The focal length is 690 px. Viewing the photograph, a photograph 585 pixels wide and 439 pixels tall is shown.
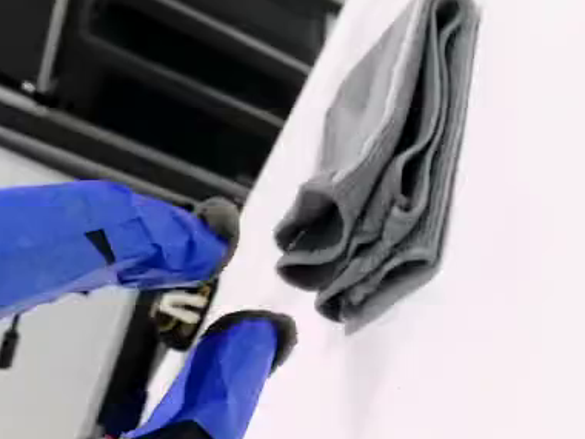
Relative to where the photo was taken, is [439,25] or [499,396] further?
[439,25]

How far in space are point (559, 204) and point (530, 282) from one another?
2.9 cm

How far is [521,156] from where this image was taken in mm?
274

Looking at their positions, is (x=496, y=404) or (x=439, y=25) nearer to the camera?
(x=496, y=404)

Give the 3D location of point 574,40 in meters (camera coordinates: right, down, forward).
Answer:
(0.110, -0.069, 0.269)

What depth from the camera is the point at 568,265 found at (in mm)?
219

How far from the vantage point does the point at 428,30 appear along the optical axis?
35.6cm

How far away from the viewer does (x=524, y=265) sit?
0.798ft

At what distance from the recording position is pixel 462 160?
1.063 feet

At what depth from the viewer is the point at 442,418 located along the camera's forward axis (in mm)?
256

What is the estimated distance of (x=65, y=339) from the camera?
0.985 m

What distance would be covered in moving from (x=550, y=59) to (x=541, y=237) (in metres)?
0.085

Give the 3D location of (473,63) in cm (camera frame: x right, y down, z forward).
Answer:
(9.3, -8.0, 35.8)

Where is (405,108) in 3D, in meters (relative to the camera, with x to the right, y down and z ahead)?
(0.055, -0.053, 0.336)

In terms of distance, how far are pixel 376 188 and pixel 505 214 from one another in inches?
3.04

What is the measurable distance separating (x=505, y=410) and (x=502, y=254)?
6.3cm

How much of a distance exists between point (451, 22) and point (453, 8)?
0.011m

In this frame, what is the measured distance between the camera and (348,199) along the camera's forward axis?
1.060 feet

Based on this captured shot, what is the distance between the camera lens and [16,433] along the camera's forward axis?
3.155ft

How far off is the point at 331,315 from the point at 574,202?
17.5 centimetres

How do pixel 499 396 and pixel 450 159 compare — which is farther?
pixel 450 159
